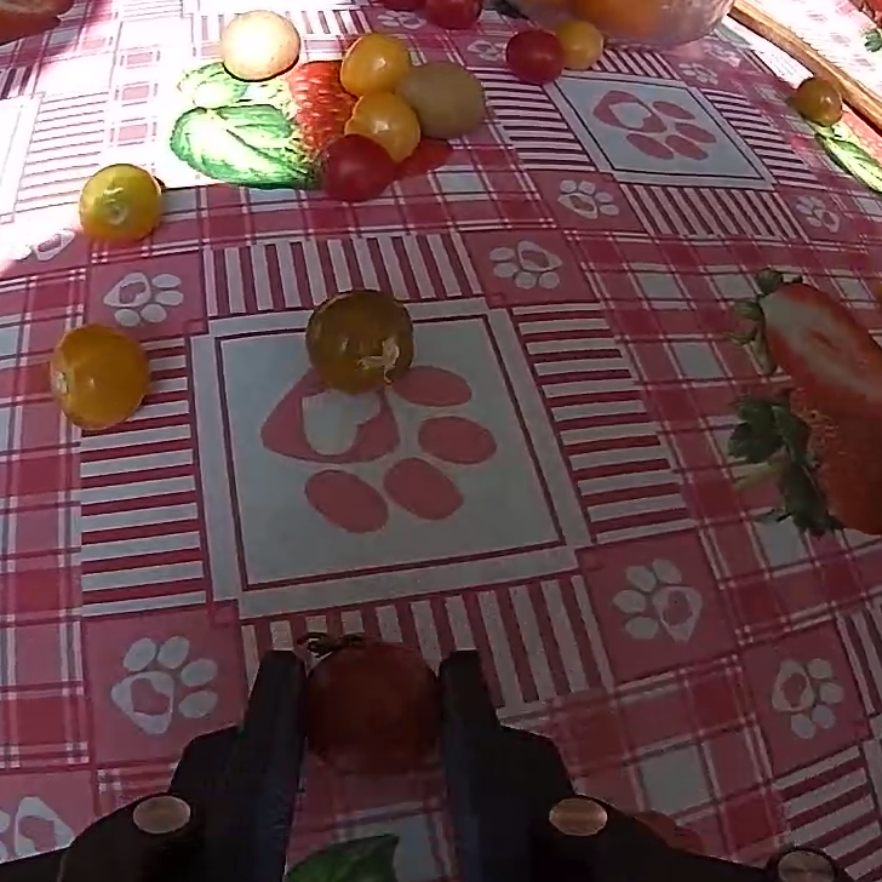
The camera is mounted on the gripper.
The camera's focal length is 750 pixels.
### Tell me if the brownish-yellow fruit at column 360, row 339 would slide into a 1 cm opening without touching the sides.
no

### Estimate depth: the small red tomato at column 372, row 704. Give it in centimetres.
roughly 11.3 cm

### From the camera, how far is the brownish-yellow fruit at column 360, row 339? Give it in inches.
roughly 5.8 in

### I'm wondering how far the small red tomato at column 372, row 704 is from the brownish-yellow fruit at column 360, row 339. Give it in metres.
roughly 0.071 m

